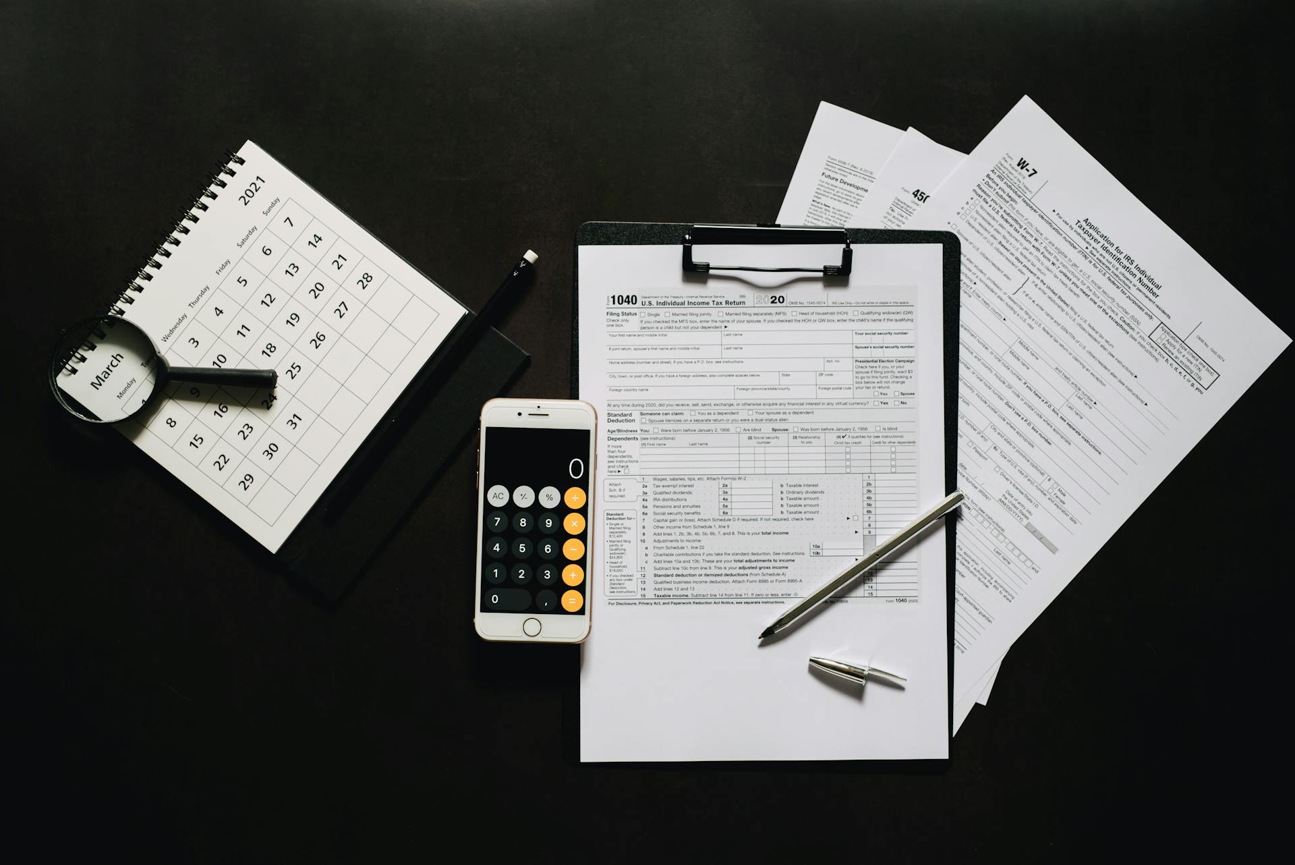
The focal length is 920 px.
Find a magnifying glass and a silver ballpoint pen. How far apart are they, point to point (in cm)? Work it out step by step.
Magnifying glass: pixel (125, 372), depth ≈ 52.4 cm
Silver ballpoint pen: pixel (867, 562), depth ≈ 52.9 cm
Difference across the image ≈ 43.7 cm
Depth difference = 52.9 − 52.4 = 0.5 cm
Distance = √(difference across the image² + depth difference²) = √(43.7² + 0.5²) = 43.7 cm
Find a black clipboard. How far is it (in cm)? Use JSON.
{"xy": [826, 272], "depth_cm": 53.2}
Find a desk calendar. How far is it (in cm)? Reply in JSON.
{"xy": [282, 324], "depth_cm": 52.8}
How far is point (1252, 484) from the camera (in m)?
0.547
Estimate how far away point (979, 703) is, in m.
0.536
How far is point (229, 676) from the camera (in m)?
0.530
